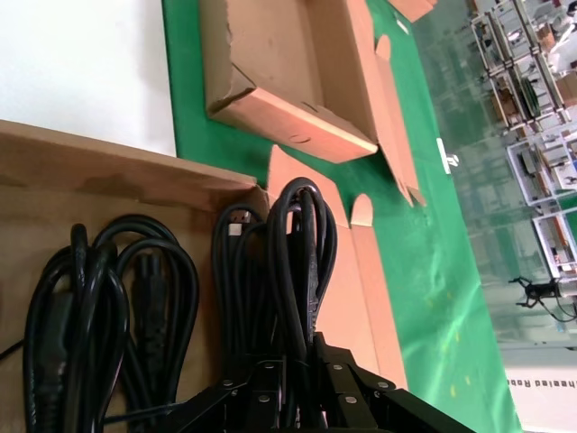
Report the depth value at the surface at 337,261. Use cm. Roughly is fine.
Its depth is about 32 centimeters.
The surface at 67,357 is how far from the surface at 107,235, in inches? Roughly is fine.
They're about 3 inches apart.
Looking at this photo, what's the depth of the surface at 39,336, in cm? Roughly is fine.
Close to 15 centimeters.
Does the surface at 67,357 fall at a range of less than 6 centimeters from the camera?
no
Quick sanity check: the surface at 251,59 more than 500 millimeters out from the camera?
no
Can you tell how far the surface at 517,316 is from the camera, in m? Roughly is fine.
Close to 2.99 meters.
